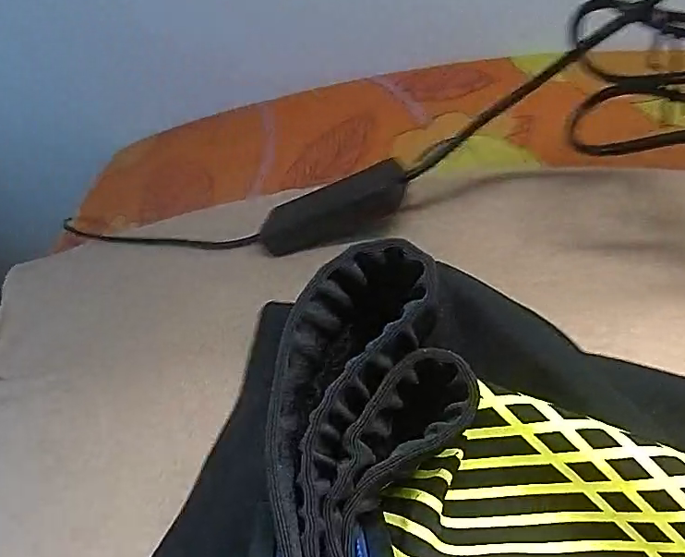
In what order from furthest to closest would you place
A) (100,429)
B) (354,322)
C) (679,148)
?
(100,429) > (679,148) > (354,322)

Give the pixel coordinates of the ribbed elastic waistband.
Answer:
(361,369)

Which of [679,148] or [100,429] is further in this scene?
[100,429]

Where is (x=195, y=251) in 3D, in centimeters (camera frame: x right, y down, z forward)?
(-6.7, -1.3, 25.9)

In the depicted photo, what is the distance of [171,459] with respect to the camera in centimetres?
21.6

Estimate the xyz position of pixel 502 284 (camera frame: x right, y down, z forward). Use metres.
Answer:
(0.051, 0.001, 0.178)

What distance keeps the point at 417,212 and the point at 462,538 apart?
121 millimetres

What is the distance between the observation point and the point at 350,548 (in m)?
0.10

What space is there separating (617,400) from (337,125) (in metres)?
0.18

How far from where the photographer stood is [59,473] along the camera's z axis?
23.8 cm

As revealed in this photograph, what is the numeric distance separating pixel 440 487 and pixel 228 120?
0.26 metres

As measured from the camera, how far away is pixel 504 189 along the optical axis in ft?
0.64

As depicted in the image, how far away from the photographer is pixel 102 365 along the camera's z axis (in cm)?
25.8

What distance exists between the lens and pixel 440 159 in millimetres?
208

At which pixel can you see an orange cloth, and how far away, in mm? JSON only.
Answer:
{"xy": [306, 147], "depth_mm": 269}

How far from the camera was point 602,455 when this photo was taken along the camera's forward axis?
0.12 metres

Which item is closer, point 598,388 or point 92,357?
point 598,388

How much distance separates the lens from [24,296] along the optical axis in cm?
32.0

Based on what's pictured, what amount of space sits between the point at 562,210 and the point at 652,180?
3.4cm
